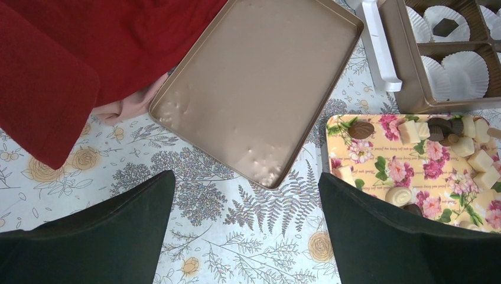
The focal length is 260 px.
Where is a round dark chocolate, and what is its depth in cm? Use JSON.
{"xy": [360, 130], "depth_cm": 37.0}
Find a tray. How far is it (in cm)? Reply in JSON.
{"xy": [242, 96], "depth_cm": 36.6}
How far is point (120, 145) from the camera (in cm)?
32.3
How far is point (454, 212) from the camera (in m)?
0.383
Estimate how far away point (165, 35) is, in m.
0.349
